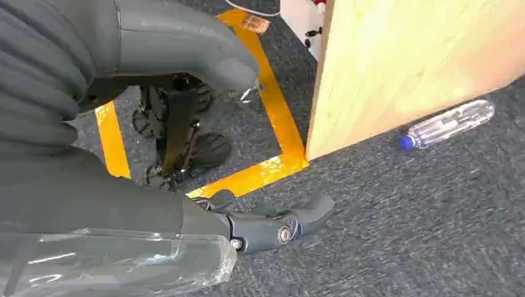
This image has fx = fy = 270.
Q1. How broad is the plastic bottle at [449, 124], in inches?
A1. 2.4 in

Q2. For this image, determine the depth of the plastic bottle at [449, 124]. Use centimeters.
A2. 68.4 cm

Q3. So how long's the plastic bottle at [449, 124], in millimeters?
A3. 269 mm

